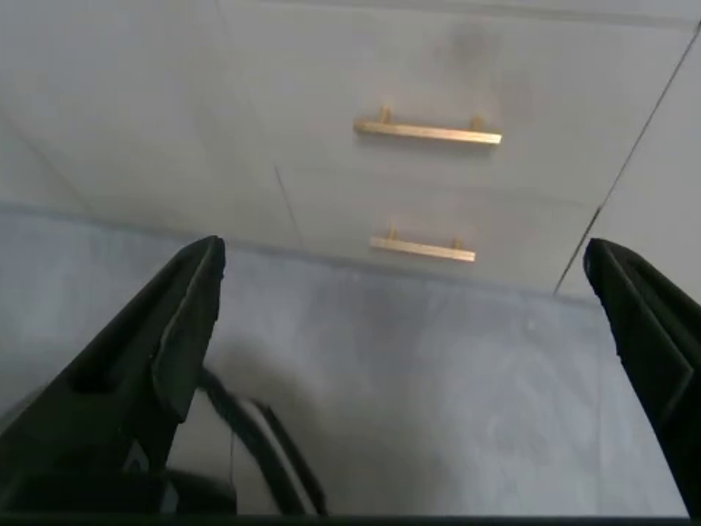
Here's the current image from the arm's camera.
Find the distance between the spot at pixel [234, 257] and the camera.
=> About 91.5cm
Any idea how far the spot at pixel [349, 154] is from the spot at pixel [285, 136]?
=> About 8.2cm
Check whether the distance from the camera to the spot at pixel [285, 136] is below 100cm. Reply YES or NO.
=> YES
Measure how far the spot at pixel [129, 225] and the spot at pixel [487, 360] are from each other.
=> About 73.6cm
Need depth of the spot at pixel [349, 154] from the camera.
=> About 59.4cm
Less than 220cm between the lens and the spot at pixel [129, 225]? Reply YES or NO.
=> YES
Could you estimate how far the spot at pixel [351, 119] is from the camera?
=> About 53.9cm
distance camera the spot at pixel [487, 360]
=> About 75.7cm
